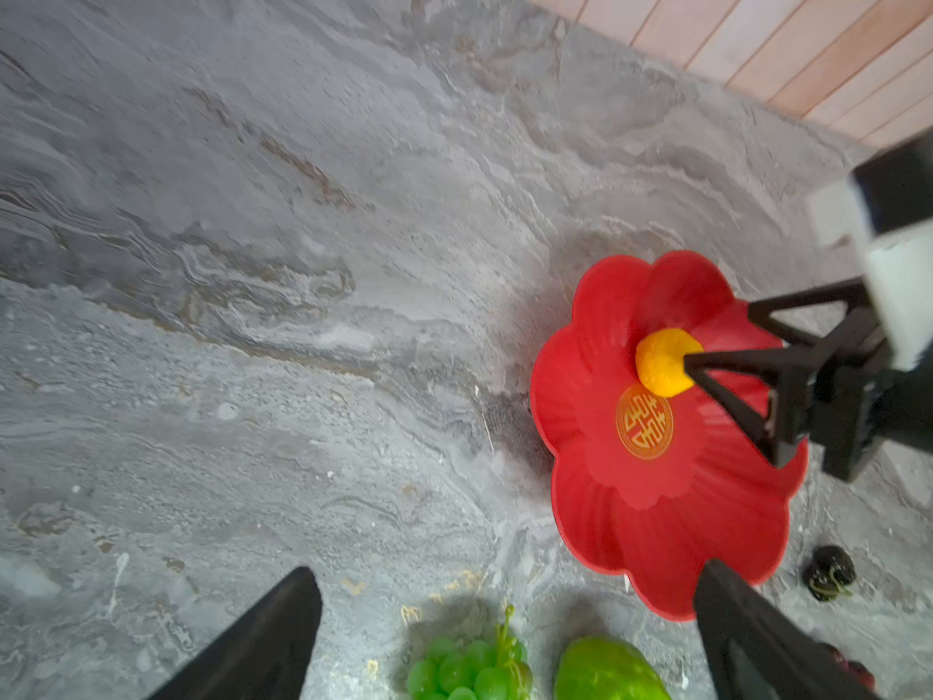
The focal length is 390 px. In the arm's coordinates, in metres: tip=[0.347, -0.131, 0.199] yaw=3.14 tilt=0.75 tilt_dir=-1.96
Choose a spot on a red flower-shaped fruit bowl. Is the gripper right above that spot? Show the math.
Red flower-shaped fruit bowl: at (670, 494)
Where the gripper would land: (408, 501)
Offset right in the picture: about 0.219 m
Offset up in the picture: about -0.004 m
Picture right, in the arm's axes = (cos(yaw), sin(yaw)) = (cos(3.14), sin(3.14)) = (-1.000, 0.002)
Picture up, in the arm's axes = (-sin(yaw), cos(yaw)) = (-0.002, -1.000)
Move = offset right * picture right + offset up * picture up = 0.219 * (-1.000, 0.002) + (-0.004) * (-0.002, -1.000) = (-0.219, 0.004) m
Goal = tip + move = (0.347, -0.131) + (-0.219, 0.004) = (0.128, -0.127) m
Length of the move = sqrt((-0.219)^2 + 0.004^2) = 0.219 m
Lined up (within 0.02 m)? 0.219 >= 0.02, so no
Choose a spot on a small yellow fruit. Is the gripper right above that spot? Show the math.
Small yellow fruit: at (663, 348)
Where the gripper would land: (408, 501)
Offset right in the picture: about 0.188 m
Offset up in the picture: about 0.104 m
Picture right, in the arm's axes = (cos(yaw), sin(yaw)) = (cos(3.14), sin(3.14)) = (-1.000, 0.002)
Picture up, in the arm's axes = (-sin(yaw), cos(yaw)) = (-0.002, -1.000)
Move = offset right * picture right + offset up * picture up = 0.188 * (-1.000, 0.002) + 0.104 * (-0.002, -1.000) = (-0.188, -0.104) m
Goal = tip + move = (0.347, -0.131) + (-0.188, -0.104) = (0.159, -0.235) m
Length of the move = sqrt((-0.188)^2 + (-0.104)^2) = 0.215 m
Lined up (within 0.02 m)? 0.215 >= 0.02, so no
